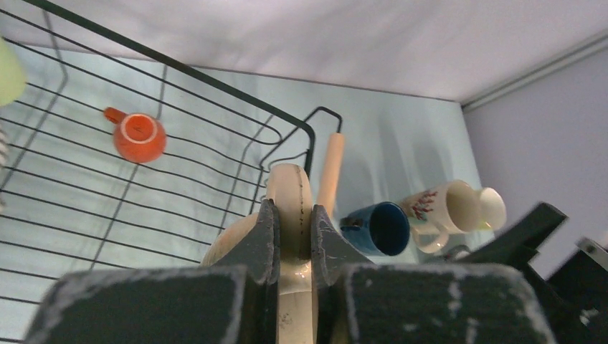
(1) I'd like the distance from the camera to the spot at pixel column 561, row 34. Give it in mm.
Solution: Roughly 582 mm
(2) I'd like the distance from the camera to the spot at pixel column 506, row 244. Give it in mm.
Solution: Roughly 246 mm
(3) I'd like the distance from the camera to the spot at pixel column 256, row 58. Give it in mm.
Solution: Roughly 518 mm
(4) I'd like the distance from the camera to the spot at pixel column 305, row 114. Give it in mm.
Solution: Roughly 593 mm
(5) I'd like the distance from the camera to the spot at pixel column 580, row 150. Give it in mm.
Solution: Roughly 655 mm
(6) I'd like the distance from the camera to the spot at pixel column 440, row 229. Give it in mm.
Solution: Roughly 526 mm
